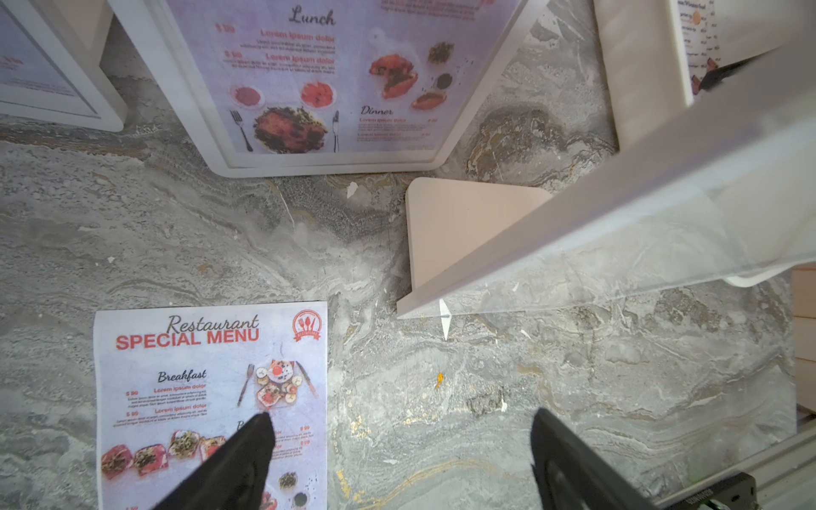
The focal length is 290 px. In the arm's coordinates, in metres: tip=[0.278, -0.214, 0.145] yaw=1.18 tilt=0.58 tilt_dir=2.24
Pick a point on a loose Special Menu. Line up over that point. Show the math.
Loose Special Menu: pixel (212, 375)
Spot straight below the gripper: (349, 335)
Error right in the picture ≈ -0.092 m
Error up in the picture ≈ -0.018 m
Picture right, in the arm's axes = (cos(yaw), sin(yaw)) = (cos(1.18), sin(1.18)) = (0.381, 0.925)
Picture up, in the arm's axes = (-sin(yaw), cos(yaw)) = (-0.925, 0.381)
Move = error right × picture right + error up × picture up = -0.092 × (0.381, 0.925) + (-0.018) × (-0.925, 0.381) = (-0.018, -0.092) m
Goal = tip + move = (0.278, -0.214) + (-0.018, -0.092) = (0.260, -0.306) m
Length of the move = √((-0.018)² + (-0.092)²) = 0.094 m
Lined up before the move (within 0.02 m)? 0.094 ≥ 0.02, so no
